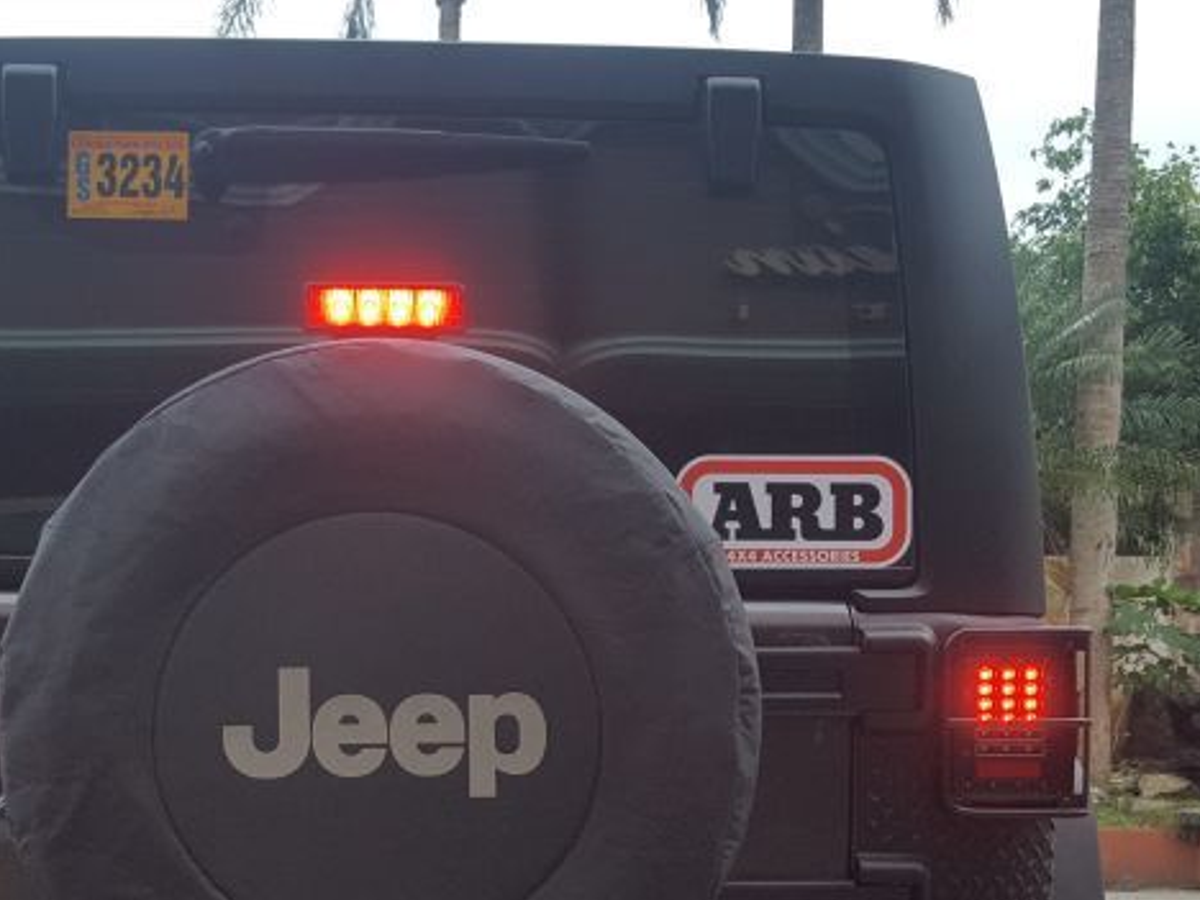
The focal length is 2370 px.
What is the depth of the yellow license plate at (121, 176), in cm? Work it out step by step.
Endpoints: (66, 175), (191, 175)
Real size ~ 17.0 cm
Apparent size = 191 - 66 = 125 px
Distance from the camera = focal length * real size / apparent size = 2370 * 17.0 / 125 = 322.3 cm
